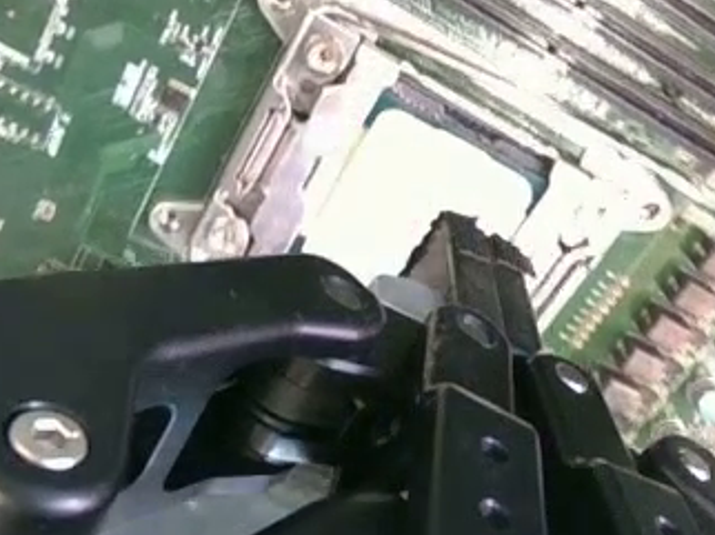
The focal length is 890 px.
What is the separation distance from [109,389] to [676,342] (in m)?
0.164

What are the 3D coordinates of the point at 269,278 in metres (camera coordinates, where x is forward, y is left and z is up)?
(0.107, 0.010, -0.001)

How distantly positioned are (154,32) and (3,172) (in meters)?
0.047

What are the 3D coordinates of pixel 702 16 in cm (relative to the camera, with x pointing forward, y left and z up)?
(18.0, -7.1, 5.1)

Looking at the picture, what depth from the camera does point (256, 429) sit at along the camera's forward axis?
0.106 meters

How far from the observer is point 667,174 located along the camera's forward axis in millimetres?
197

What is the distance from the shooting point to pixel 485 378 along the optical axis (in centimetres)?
11.2

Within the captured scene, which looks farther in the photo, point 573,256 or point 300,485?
point 573,256

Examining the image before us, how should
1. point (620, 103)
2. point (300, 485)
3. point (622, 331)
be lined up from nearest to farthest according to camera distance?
point (300, 485)
point (620, 103)
point (622, 331)

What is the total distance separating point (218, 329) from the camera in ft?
0.306

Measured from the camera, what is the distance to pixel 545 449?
10.8 cm

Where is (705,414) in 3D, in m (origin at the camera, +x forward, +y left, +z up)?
(0.217, -0.088, -0.037)

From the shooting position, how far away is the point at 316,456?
0.110 m

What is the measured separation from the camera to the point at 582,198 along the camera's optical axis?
0.637 ft

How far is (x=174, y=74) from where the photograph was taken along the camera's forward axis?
0.617 ft

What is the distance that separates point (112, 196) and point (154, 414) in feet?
0.380

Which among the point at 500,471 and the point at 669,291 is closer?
the point at 500,471

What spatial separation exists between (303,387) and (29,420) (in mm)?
41

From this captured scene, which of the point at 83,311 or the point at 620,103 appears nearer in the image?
the point at 83,311

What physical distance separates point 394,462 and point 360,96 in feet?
0.337

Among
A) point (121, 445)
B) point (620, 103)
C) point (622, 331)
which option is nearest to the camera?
point (121, 445)

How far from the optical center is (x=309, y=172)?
0.622 ft
